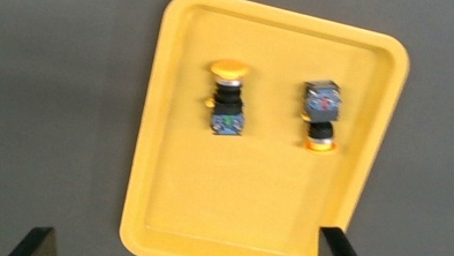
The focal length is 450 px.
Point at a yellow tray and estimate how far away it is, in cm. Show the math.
Location: (236, 205)
Edges: (143, 116), (367, 171)
Apparent size = sqrt((367 - 143)**2 + (171 - 116)**2) = 231 px
Actual size ~ 26.7 cm
Distance from the camera = focal length * actual size / apparent size = 450 * 26.7 / 231 = 52.0 cm
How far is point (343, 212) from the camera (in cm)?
53.8
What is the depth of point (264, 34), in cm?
49.2
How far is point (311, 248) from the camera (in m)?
0.579
